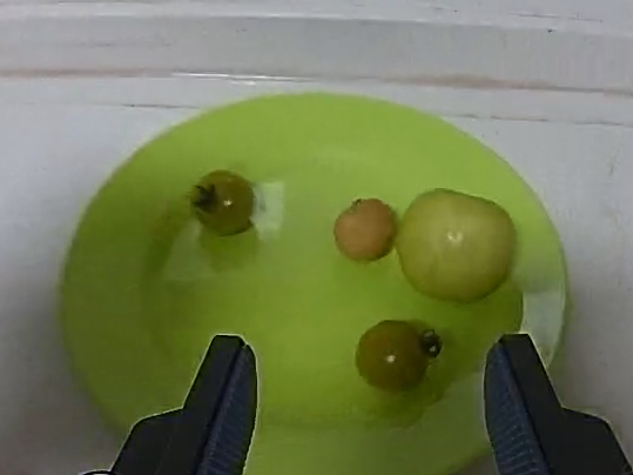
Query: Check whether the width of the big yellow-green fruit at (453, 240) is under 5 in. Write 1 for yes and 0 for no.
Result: 1
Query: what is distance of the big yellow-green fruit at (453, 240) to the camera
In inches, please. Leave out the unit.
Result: 11.5
